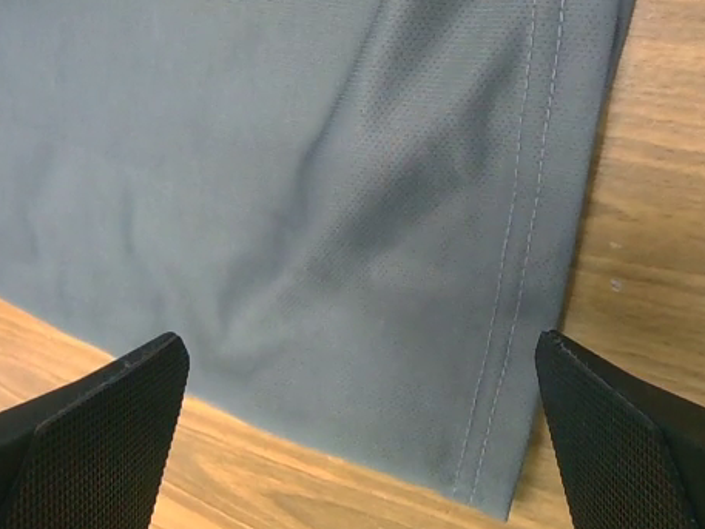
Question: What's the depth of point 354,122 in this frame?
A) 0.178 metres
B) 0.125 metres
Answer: A

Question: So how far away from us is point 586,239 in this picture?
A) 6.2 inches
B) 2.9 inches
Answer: A

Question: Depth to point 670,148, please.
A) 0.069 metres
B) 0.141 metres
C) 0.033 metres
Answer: B

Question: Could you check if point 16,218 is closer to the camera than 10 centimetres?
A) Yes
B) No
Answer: B

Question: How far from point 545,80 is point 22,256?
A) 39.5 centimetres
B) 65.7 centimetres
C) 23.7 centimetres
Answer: C

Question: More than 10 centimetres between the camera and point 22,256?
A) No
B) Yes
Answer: B

